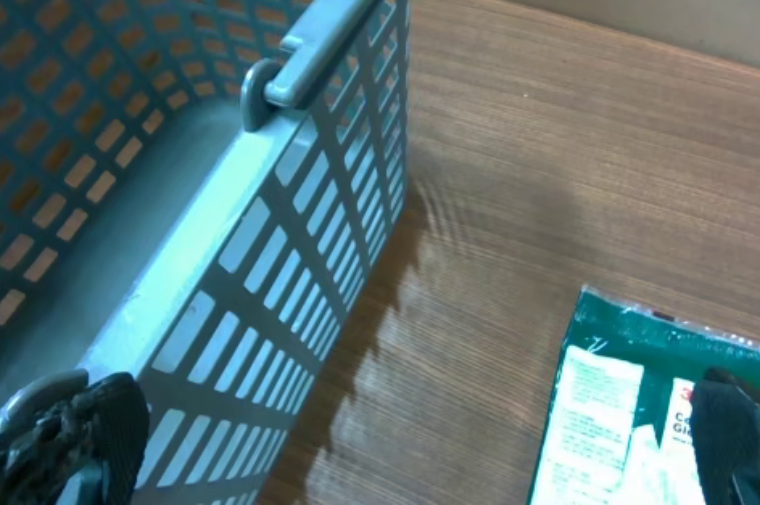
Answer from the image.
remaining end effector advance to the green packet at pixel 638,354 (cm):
21.0
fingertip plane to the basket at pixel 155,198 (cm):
32.5
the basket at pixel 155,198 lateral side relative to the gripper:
left
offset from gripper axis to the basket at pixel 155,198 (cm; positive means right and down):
(-22.1, 10.5)
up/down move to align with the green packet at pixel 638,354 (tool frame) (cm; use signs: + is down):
17.1
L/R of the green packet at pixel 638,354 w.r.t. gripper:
right
